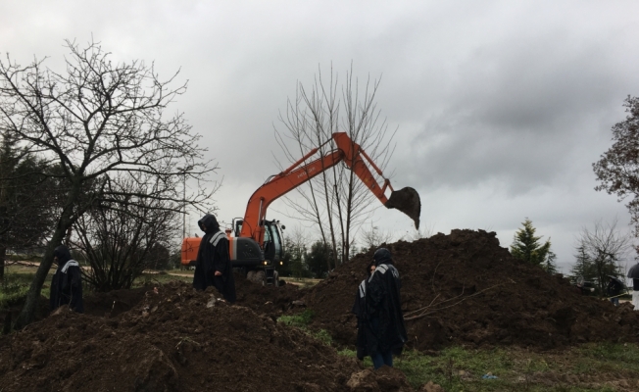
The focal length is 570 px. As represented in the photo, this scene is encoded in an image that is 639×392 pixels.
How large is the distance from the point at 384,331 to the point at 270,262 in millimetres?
11223

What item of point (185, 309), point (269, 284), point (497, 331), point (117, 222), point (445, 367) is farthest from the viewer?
point (269, 284)

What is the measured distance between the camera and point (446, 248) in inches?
513

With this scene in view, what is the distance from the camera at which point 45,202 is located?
887 centimetres

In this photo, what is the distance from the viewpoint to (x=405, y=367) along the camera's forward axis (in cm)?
776

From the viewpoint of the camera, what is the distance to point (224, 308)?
6043mm

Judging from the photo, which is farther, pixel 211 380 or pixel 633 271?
pixel 633 271

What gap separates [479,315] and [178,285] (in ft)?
19.4

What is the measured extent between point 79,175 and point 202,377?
523 centimetres

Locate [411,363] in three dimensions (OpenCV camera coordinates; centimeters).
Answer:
(130, 238, 809)

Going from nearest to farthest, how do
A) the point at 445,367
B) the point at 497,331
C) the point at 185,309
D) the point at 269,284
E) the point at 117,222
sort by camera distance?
1. the point at 185,309
2. the point at 445,367
3. the point at 497,331
4. the point at 117,222
5. the point at 269,284

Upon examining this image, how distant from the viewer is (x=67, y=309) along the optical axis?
719 centimetres

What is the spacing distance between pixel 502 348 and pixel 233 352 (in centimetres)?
582

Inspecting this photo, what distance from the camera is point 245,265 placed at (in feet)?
53.2

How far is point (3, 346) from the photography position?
263 inches

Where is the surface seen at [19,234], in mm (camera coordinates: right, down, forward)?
(-4710, 607, 8906)

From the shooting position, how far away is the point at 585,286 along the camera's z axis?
61.5ft

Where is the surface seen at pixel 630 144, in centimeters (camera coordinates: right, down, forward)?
(1280, -212, 2338)

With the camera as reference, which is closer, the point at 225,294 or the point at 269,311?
the point at 225,294

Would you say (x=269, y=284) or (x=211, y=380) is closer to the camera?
(x=211, y=380)

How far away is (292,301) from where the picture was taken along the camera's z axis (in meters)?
13.1

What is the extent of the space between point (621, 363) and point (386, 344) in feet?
14.6

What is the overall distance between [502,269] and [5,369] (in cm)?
978
